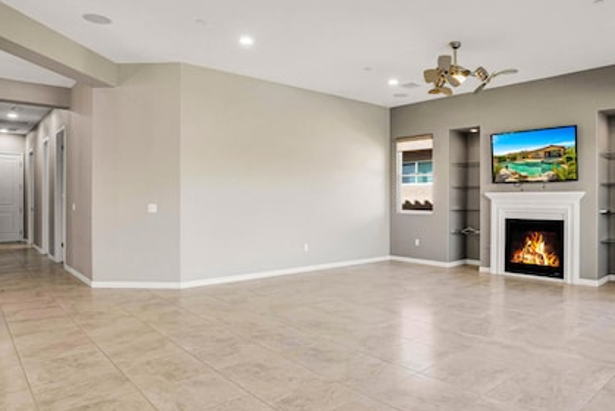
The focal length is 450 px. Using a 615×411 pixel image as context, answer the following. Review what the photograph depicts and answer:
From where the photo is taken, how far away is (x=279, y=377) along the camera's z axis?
3.18 m

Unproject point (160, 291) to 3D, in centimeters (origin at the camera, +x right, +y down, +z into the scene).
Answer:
(-189, 113, 624)

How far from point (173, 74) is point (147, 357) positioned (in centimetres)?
405

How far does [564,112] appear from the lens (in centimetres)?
618

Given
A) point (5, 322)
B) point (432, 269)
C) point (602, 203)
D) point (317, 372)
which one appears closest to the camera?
point (317, 372)

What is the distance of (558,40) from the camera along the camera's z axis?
481cm

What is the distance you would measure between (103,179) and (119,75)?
1.44 meters

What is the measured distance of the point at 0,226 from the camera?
13041mm

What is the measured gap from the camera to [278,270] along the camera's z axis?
289 inches

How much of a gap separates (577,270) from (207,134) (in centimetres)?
573

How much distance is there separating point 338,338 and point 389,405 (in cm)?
134

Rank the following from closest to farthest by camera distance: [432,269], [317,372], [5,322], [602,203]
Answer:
[317,372], [5,322], [602,203], [432,269]

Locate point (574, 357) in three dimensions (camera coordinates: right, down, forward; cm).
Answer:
(210, 120, 327)

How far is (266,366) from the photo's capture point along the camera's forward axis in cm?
341

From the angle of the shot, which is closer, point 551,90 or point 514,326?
point 514,326

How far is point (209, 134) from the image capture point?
6635mm

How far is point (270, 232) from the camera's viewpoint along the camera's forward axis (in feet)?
23.8

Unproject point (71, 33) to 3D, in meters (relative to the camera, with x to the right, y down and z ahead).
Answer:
(-2.59, -1.93, 5.39)

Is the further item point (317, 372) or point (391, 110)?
point (391, 110)

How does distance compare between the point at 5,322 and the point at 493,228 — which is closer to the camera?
the point at 5,322

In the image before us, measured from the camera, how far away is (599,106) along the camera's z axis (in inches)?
228

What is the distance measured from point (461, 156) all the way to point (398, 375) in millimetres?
5887

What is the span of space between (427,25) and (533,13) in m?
1.06
